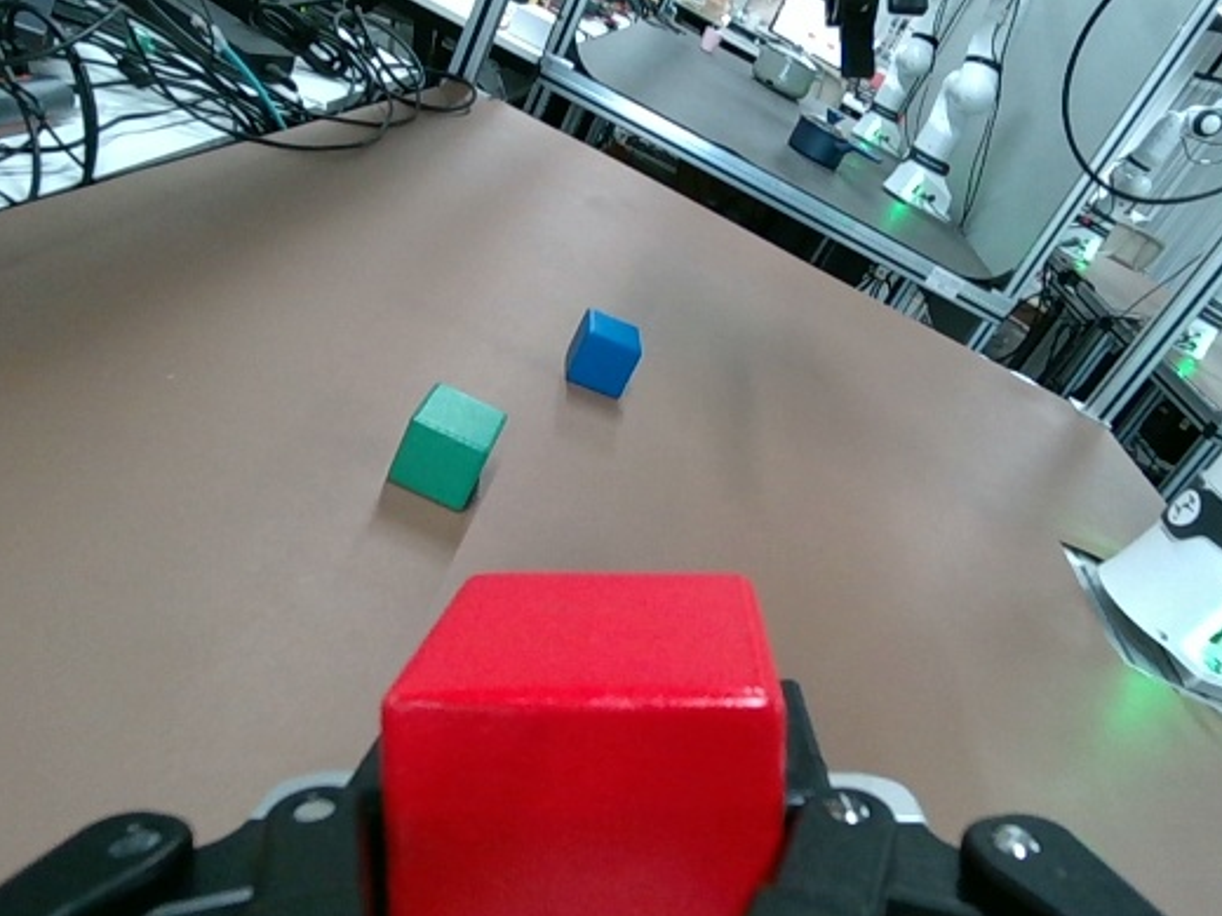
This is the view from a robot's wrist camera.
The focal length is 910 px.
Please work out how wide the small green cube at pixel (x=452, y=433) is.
Around 5.2 cm.
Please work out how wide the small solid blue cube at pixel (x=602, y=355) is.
Around 5.6 cm.
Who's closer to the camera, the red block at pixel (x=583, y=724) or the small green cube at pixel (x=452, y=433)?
The red block.
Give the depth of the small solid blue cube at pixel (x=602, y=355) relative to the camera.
Around 77.6 cm.
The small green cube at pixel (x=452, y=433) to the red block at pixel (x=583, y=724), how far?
Around 45.8 cm.
